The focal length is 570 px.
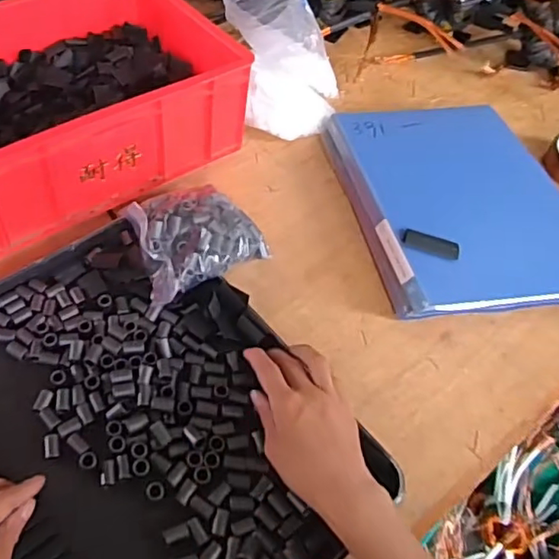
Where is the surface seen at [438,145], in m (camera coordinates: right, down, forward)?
(0.201, -0.179, 0.759)

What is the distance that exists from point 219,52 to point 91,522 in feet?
1.72

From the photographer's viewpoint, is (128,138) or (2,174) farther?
(128,138)

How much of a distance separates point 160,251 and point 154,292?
4.6 centimetres

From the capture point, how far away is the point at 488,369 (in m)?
0.61

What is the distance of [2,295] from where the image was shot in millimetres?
575

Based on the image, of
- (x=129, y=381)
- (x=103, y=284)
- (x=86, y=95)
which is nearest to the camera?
(x=129, y=381)

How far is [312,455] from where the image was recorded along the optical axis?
18.23 inches

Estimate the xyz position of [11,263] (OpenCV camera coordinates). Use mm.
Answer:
(-320, -19, 640)

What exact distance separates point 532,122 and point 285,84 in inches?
14.15

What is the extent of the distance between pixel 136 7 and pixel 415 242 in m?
0.53

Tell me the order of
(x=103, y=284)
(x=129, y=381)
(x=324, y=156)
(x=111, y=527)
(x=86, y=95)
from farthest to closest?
(x=324, y=156), (x=86, y=95), (x=103, y=284), (x=129, y=381), (x=111, y=527)

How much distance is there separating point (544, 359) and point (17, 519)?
1.668ft

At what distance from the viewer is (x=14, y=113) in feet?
2.23

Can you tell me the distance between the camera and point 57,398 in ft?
1.71

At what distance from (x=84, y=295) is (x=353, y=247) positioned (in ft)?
1.03

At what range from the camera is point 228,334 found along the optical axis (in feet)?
1.85

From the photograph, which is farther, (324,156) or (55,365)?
(324,156)

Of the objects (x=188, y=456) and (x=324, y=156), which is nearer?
(x=188, y=456)

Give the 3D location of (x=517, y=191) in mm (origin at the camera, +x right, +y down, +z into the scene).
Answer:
(280, -112, 726)

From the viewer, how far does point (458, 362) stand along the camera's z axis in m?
0.62

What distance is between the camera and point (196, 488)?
0.50 m

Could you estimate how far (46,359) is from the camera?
1.771ft
